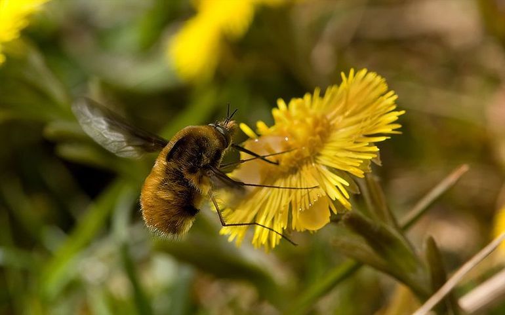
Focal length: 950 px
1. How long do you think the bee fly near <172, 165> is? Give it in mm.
Based on the photo, the length of the bee fly near <172, 165> is estimated at 23 mm.
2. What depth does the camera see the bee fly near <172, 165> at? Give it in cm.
In camera coordinates, the bee fly near <172, 165> has a depth of 8.4 cm.
